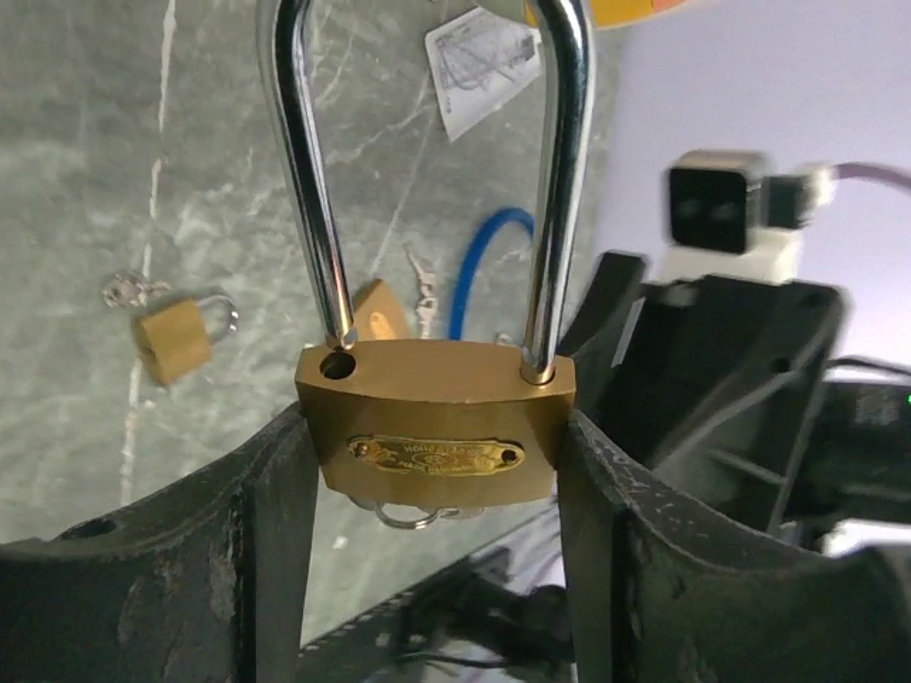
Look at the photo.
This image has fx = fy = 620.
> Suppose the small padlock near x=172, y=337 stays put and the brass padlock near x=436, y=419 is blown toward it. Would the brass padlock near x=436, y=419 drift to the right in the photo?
no
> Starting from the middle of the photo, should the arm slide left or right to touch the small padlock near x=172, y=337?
left
